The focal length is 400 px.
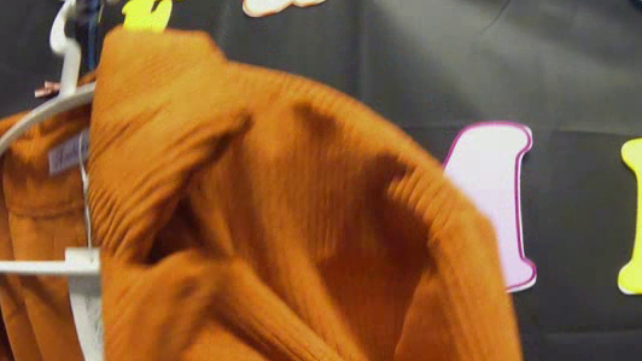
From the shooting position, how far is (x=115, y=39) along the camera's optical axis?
0.430 ft

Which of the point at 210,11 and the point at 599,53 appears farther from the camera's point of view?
the point at 210,11

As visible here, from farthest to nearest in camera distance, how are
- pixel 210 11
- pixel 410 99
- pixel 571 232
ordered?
1. pixel 210 11
2. pixel 410 99
3. pixel 571 232

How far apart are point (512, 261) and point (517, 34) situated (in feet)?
1.459

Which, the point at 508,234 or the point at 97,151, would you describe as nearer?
the point at 97,151

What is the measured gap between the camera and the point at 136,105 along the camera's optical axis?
107mm

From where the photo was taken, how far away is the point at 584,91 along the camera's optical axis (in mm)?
503

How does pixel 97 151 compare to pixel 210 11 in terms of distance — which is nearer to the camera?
pixel 97 151

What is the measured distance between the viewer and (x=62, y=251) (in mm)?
177

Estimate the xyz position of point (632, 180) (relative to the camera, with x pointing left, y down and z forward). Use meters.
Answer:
(-0.472, -0.018, 0.446)

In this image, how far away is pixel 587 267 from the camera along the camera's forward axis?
0.458 metres

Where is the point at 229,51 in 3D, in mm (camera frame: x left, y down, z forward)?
(205, -318, 775)

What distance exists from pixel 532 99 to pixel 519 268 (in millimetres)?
307

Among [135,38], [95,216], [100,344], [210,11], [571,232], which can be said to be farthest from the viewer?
[210,11]

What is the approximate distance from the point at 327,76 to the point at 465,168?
0.315 m

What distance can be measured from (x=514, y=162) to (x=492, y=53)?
0.226 meters

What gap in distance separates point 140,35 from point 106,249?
0.305 ft

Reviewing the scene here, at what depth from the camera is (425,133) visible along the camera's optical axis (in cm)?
59.9

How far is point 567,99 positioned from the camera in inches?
20.15

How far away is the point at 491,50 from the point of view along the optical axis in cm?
58.1

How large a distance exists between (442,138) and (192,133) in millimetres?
540

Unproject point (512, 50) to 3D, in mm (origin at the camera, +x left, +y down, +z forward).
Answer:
(-313, -267, 566)

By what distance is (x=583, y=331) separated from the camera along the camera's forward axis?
44.2 centimetres
